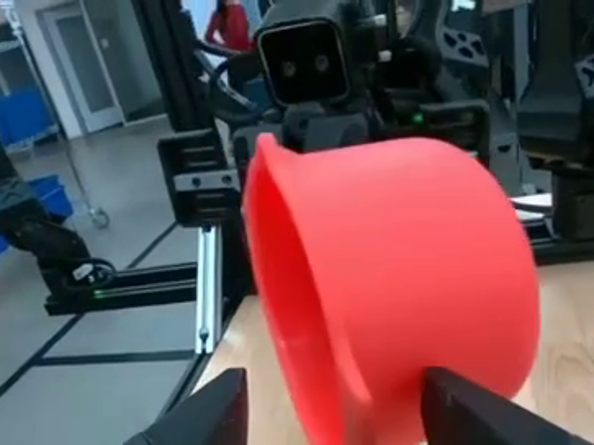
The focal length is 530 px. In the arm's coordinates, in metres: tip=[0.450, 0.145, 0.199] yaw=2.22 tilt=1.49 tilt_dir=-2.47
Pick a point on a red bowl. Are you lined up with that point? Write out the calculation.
Red bowl: at (401, 280)
Spot straight below the gripper: (332, 387)
Gap right in the image ≈ 0.019 m
Gap up in the image ≈ 0.010 m
Image right, in the arm's axes = (cos(yaw), sin(yaw)) = (cos(2.22), sin(2.22)) = (-0.605, 0.797)
Image up, in the arm's axes = (-sin(yaw), cos(yaw)) = (-0.797, -0.605)
Move = gap right * image right + gap up * image up = 0.019 * (-0.605, 0.797) + 0.010 * (-0.797, -0.605) = (-0.019, 0.009) m
New position = tip + move = (0.450, 0.145) + (-0.019, 0.009) = (0.431, 0.154) m
Length of the move = sqrt((-0.019)^2 + 0.009^2) = 0.021 m
Lined up (within 0.02 m)? 0.021 >= 0.02, so no
